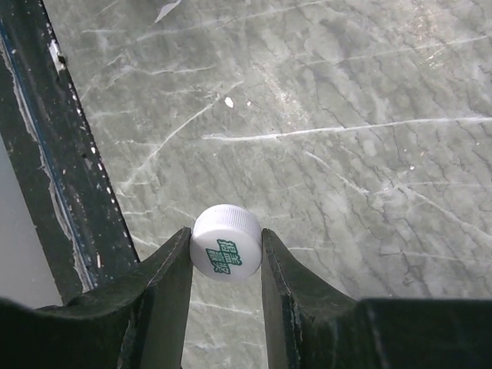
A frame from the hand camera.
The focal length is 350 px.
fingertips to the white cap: 1.6 centimeters
